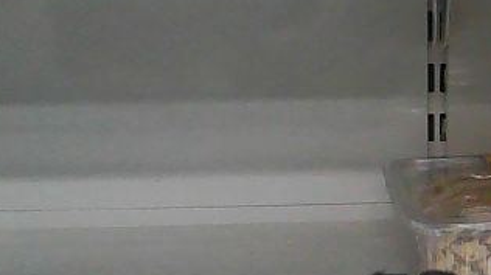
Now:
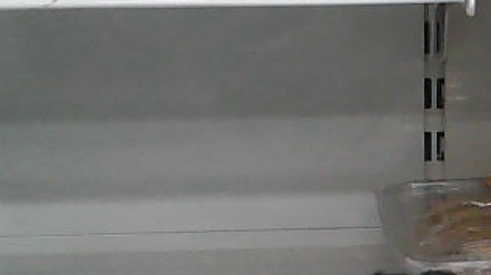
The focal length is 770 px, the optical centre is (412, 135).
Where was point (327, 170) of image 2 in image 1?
[336, 149]
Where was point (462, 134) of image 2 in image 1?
[462, 116]
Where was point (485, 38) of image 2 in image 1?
[484, 26]
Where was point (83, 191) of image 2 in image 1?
[110, 169]
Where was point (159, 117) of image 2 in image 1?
[181, 99]
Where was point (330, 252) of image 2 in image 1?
[339, 225]
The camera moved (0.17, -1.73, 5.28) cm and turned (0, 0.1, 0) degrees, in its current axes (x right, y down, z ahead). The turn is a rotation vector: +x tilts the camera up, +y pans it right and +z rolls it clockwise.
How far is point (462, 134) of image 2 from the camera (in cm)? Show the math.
Same point in image 1: (462, 116)
Lens distortion: small
Without the rotation = (462, 116) rotated by (0, -0.1, 0) degrees = (461, 116)
Shift in y = 116 - 134 = -18 px
Pixels from centre = 116 - 135 = -19 px
Depth = (focal length · move down - pixels from centre · move ahead) / shift = (770 · (-1.73) - (-19) · 5.28) / (-18) = (-1332.1 - (-100.32)) / (-18) = -1231.78 / (-18) = 68.4 cm
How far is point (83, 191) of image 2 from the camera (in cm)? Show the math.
Same point in image 1: (110, 169)
Lens distortion: small
Without the rotation = (110, 169) rotated by (0, -0.1, 0) degrees = (108, 169)
Shift in x = 108 - 83 = 25 px
Pixels from centre = 108 - 412 = -304 px
Depth = (focal length · move right - pixels from centre · move ahead) / shift = (770 · 0.17 - (-304) · 5.28) / 25 = (130.9 - (-1605.12)) / 25 = 1736.02 / 25 = 69.4 cm
